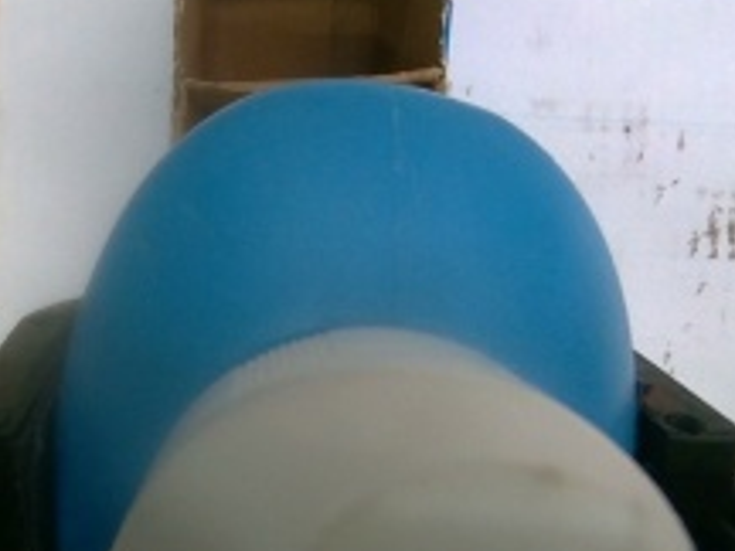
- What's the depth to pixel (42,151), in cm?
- Estimated at 42.5 cm.
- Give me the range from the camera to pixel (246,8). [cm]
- 42.4 cm from the camera.
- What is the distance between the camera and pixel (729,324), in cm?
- 48.5 cm or so.
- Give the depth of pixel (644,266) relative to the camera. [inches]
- Roughly 18.7 in from the viewpoint.
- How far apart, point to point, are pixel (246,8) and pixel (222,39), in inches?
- Looks like 0.9 in.
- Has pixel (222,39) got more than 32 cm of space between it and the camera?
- Yes.
